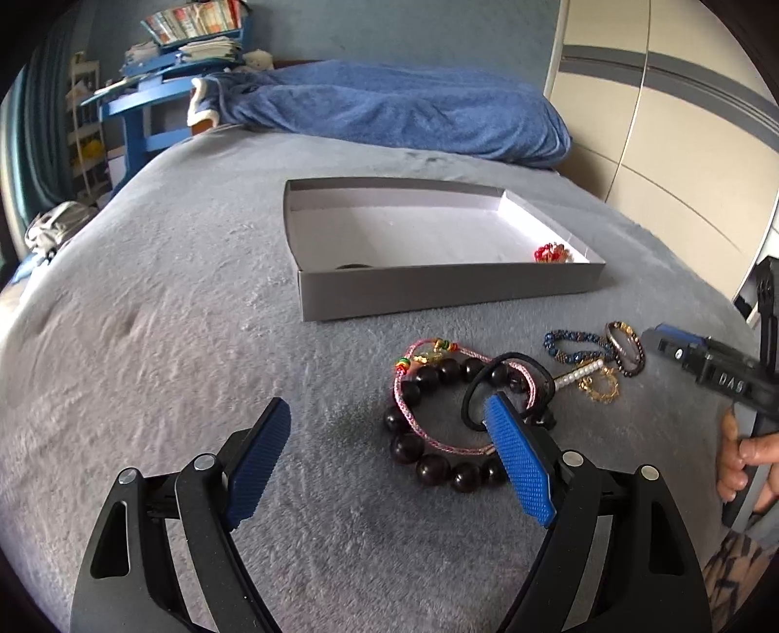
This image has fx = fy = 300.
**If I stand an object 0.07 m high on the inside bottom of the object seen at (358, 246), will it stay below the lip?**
No

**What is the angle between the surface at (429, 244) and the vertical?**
Around 90 deg

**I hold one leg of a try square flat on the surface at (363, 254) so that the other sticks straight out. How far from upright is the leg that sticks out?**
Around 1 deg

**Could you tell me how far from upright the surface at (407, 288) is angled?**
Around 4 deg

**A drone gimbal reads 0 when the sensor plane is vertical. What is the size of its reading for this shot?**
Around 41 deg

